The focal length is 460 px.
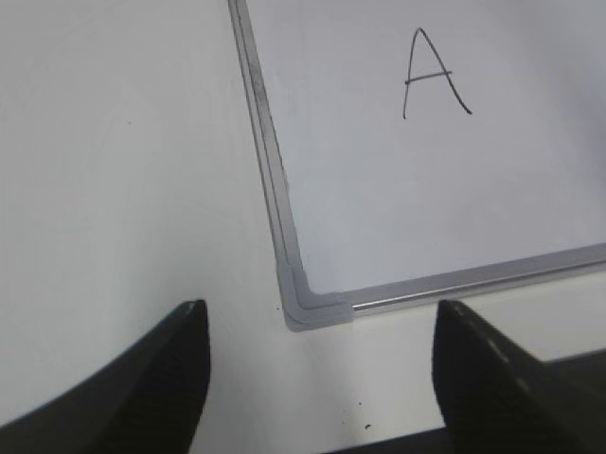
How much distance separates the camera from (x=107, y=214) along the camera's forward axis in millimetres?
386

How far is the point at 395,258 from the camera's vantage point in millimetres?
351

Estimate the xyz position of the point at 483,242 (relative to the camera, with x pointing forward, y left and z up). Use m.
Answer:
(0.355, -0.137, -0.024)

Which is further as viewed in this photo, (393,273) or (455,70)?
(455,70)

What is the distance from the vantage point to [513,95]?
42.3 cm

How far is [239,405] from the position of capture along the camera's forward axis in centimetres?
30.9

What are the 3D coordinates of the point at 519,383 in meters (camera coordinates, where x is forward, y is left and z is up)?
(0.079, -0.036, -0.029)

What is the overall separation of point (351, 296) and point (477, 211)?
123mm

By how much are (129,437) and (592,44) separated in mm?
521

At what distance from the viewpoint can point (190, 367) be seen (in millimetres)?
104

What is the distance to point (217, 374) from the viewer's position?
0.32m

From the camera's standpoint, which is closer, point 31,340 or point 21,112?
point 31,340

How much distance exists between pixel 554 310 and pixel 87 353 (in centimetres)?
33.0

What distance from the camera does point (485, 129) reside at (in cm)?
40.6

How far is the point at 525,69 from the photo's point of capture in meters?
0.44

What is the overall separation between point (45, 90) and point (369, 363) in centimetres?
39.5

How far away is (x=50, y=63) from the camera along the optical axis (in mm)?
475

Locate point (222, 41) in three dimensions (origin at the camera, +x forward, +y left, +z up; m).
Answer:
(0.479, 0.082, 0.175)

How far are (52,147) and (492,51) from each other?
0.42 m

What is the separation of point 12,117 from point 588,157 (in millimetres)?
513

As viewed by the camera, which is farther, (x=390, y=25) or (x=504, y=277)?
(x=390, y=25)
